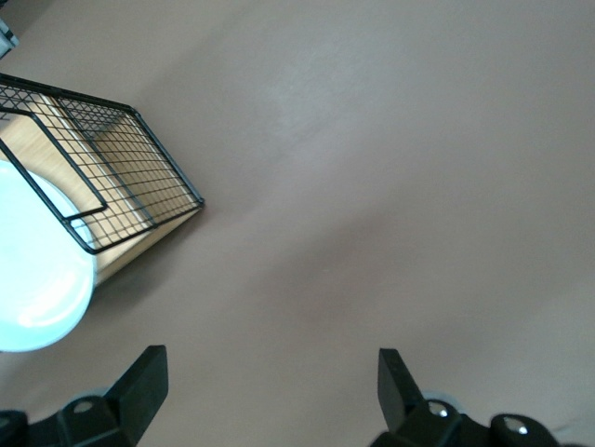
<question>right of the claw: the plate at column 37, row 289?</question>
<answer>No.</answer>
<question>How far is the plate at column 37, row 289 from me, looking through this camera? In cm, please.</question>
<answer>34.8</answer>
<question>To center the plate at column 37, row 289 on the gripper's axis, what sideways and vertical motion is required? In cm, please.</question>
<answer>24.3 left and 2.4 down</answer>
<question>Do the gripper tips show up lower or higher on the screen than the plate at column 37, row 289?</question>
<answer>Lower.</answer>
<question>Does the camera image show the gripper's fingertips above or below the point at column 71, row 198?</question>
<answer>Below.</answer>
